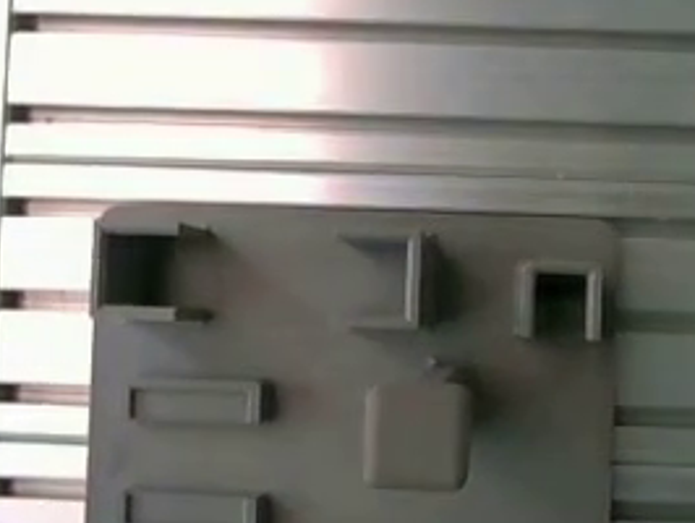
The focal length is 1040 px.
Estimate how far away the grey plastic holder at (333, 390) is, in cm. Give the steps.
True size ≈ 21.6 cm
Edge pixels: (91, 452), (608, 469)
Apparent size = √((608 - 91)² + (469 - 452)²) = 517 px
Depth = focal length × true size / apparent size = 1040 × 21.6 / 517 = 43.5 cm
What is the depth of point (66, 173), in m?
0.444
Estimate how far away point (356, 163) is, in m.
0.443
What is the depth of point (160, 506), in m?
0.423
